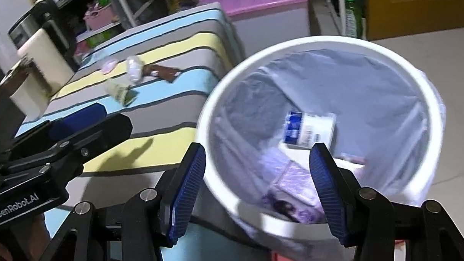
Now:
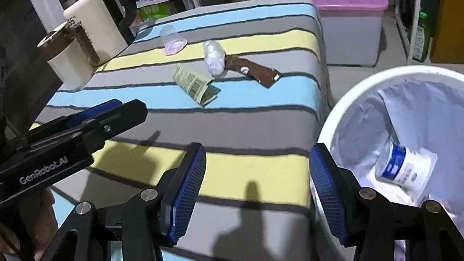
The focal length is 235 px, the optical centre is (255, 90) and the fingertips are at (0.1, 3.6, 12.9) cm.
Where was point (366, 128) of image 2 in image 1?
[263, 102]
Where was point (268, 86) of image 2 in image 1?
[171, 81]
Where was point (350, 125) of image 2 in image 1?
[239, 100]
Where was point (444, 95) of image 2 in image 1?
[331, 59]
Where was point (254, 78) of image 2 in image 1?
[162, 78]
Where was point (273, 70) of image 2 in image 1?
[175, 69]
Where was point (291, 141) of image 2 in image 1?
[184, 118]
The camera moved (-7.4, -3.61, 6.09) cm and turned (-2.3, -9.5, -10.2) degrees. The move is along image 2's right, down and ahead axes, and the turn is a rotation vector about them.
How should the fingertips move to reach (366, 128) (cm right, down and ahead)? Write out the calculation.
Same point in image 1: (263, 102)
Lens distortion: too large to triangulate
Estimated depth ≈ 26.2 cm
Right of the camera ≈ 13.6 cm
Down from the camera ≈ 4.7 cm
Offset = (right, down, depth) - fingertips = (13.6, 4.7, 26.2) - (0.1, 3.6, 12.9) = (13.5, 1.1, 13.3) cm
Would the fingertips close on that exact spot? no
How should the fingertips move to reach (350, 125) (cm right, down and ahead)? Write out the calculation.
Same point in image 1: (239, 100)
Lens distortion: too large to triangulate
Estimated depth ≈ 23.6 cm
Right of the camera ≈ 10.2 cm
Down from the camera ≈ 3.8 cm
Offset = (right, down, depth) - fingertips = (10.2, 3.8, 23.6) - (0.1, 3.6, 12.9) = (10.1, 0.2, 10.7) cm
Would the fingertips close on that exact spot? no
